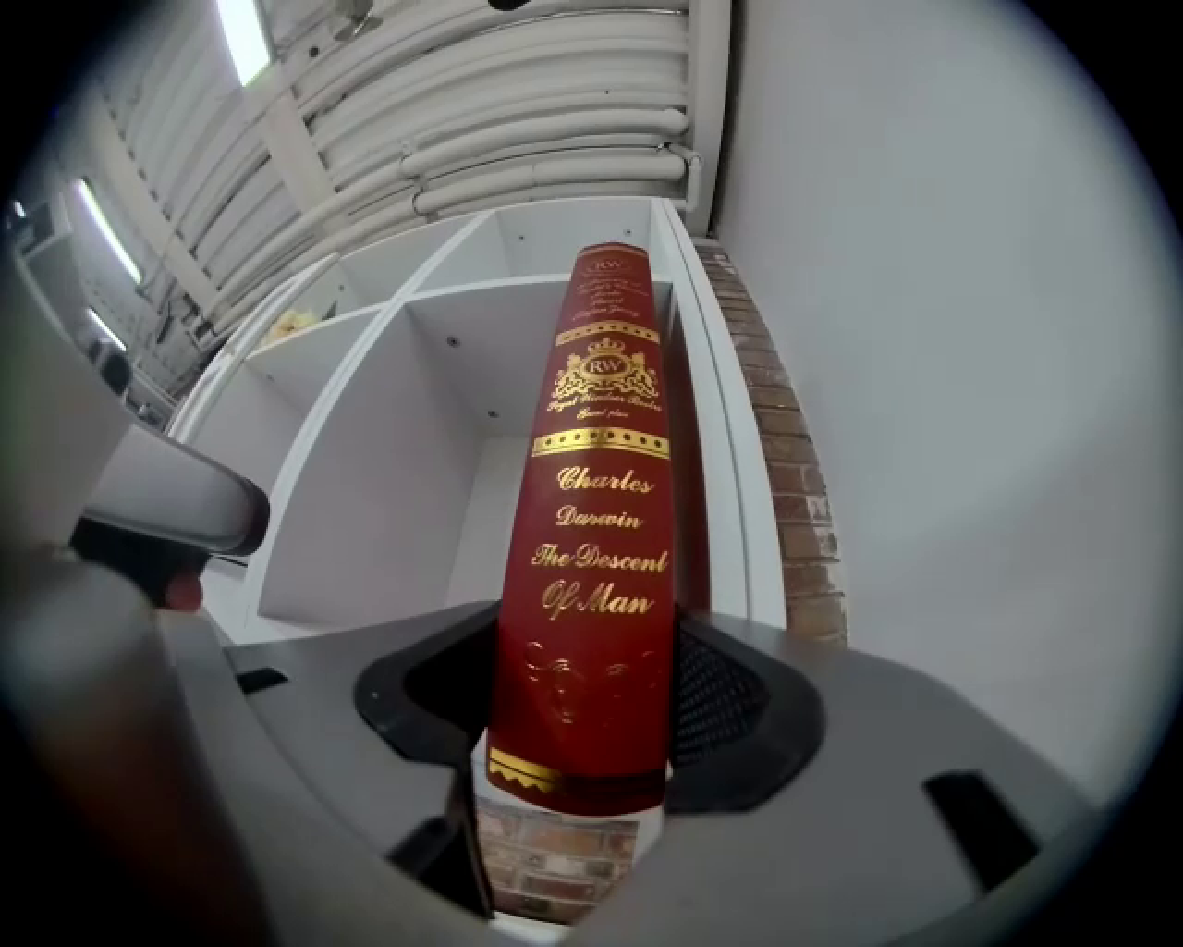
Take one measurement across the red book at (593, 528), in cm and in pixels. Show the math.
Real span ~ 4.9 cm
Edge pixels: (515, 522), (672, 535)
Span in the image = sqrt((672 - 515)**2 + (535 - 522)**2) = 158 px
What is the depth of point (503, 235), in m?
0.393
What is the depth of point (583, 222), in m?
0.375
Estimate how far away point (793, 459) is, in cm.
45.2
